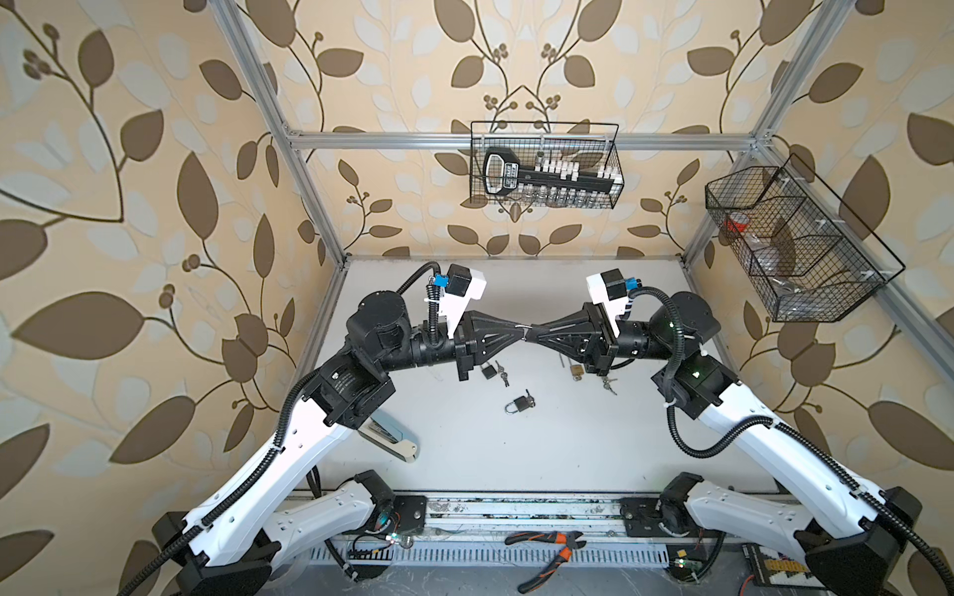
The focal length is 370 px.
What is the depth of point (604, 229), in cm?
117.9
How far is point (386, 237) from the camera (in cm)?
120.4
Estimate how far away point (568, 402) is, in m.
0.911
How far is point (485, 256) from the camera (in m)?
1.271
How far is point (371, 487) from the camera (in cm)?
65.9
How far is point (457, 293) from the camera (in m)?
0.462
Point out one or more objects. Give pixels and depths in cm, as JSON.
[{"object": "black padlock", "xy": [523, 402], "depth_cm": 90.6}, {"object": "red cap item in basket", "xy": [738, 220], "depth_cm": 88.4}]
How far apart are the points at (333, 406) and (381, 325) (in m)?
0.126
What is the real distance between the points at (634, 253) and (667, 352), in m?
0.787
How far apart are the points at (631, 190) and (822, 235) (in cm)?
46.1
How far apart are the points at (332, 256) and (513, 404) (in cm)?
78.9
